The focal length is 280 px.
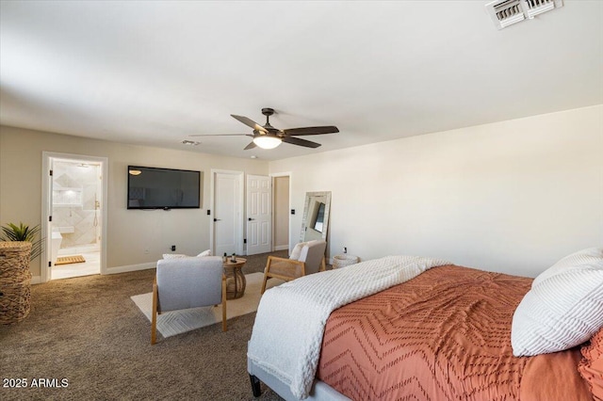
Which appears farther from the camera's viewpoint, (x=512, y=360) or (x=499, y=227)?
(x=499, y=227)

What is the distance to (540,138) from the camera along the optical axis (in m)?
3.41

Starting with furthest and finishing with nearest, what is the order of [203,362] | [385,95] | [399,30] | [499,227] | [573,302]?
[499,227], [385,95], [203,362], [399,30], [573,302]

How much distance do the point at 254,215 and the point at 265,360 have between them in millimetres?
5463

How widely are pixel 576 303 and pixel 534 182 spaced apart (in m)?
2.97

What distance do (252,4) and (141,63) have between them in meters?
1.23

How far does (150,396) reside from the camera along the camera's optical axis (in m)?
1.95

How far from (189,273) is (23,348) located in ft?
5.09

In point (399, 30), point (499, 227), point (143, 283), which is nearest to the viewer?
point (399, 30)

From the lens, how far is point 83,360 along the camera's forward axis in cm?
237

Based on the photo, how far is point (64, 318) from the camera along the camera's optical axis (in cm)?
318

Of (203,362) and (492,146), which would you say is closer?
(203,362)

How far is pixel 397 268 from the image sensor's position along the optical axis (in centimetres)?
253

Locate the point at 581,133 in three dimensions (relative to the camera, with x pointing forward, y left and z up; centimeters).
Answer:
(316, -318, 76)

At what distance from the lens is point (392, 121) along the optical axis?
380 cm

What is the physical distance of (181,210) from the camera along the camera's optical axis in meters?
6.04

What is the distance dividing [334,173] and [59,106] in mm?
4430

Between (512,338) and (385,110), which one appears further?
(385,110)

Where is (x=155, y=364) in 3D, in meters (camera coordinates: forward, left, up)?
(2.33, 1.22, -1.37)

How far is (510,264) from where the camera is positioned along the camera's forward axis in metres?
3.61

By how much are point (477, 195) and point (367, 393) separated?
346cm

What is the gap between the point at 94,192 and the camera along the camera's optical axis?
7.61 metres

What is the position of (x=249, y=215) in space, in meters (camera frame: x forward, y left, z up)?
(7.02, 1.32, -0.37)
